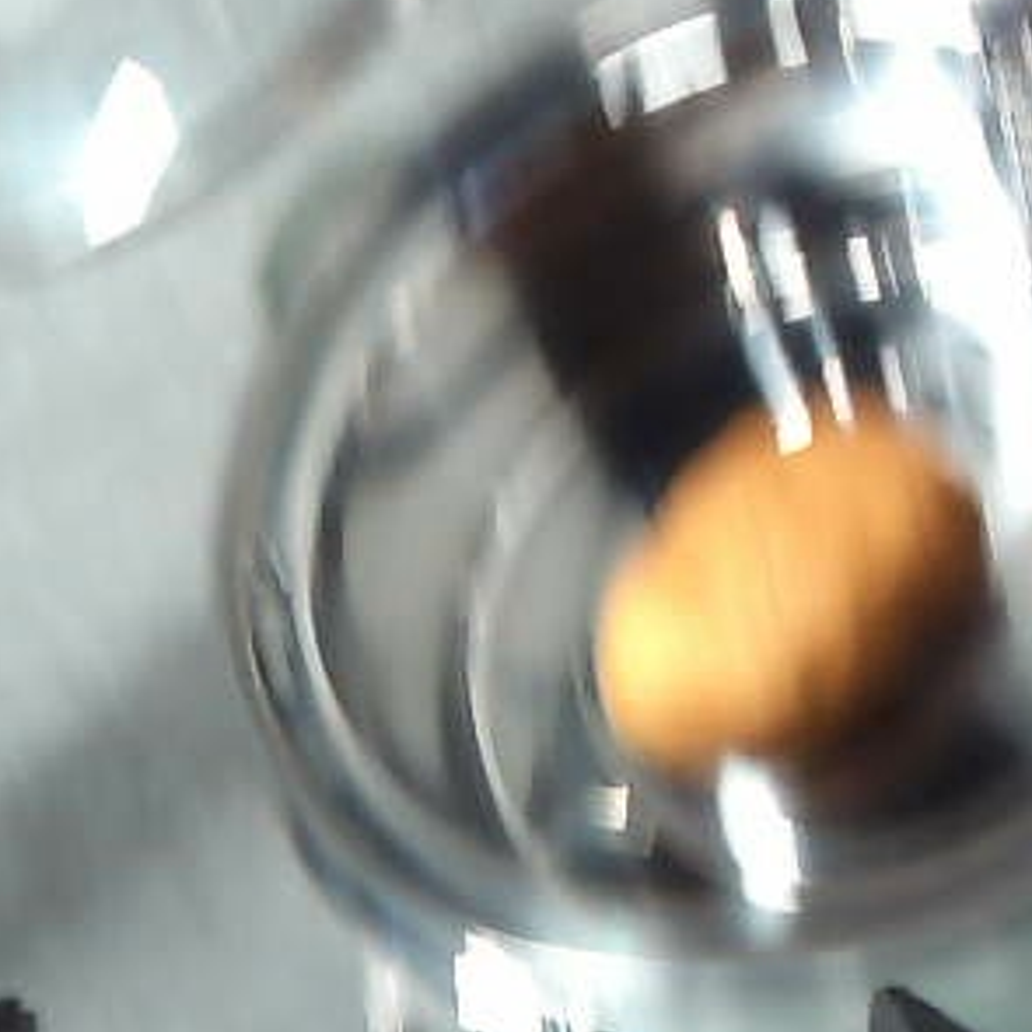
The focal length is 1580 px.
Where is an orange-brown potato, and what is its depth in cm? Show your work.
Position in the image: (795, 582)
Endpoints: (639, 753), (922, 438)
Span in the image = √((922 - 639)² + (753 - 438)²) = 423 px
Real span ≈ 9.0 cm
Depth = focal length × real span / span in the image = 1580 × 9.0 / 423 = 33.6 cm
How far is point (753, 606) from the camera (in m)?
0.326
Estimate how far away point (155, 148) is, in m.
0.653
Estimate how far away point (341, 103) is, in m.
0.615
